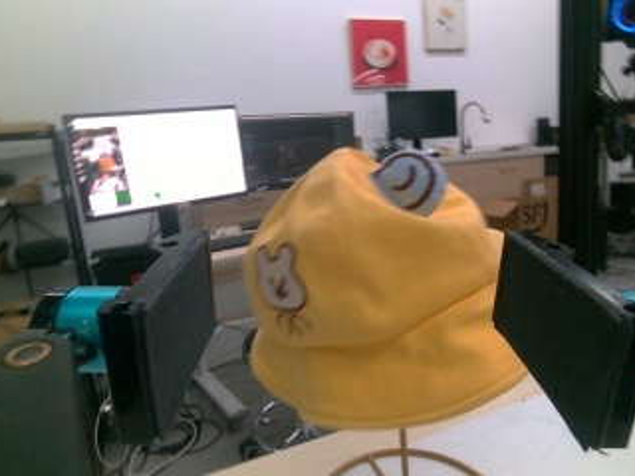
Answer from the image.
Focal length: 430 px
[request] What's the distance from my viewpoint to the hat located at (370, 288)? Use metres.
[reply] 0.219m
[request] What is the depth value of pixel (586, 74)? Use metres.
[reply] 1.186m
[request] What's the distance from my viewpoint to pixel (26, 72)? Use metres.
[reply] 2.525m
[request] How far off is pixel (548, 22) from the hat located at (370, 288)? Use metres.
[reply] 4.479m
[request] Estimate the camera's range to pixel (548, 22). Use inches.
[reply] 147.6in
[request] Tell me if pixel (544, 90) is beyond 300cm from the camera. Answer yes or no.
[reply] Yes
